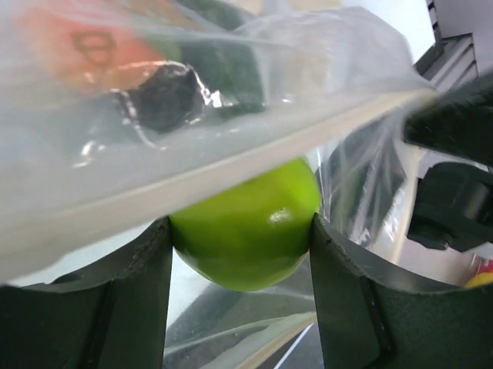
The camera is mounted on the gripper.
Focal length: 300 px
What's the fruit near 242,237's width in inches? Probably around 2.5 in.
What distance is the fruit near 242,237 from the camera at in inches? Approximately 4.6 in.
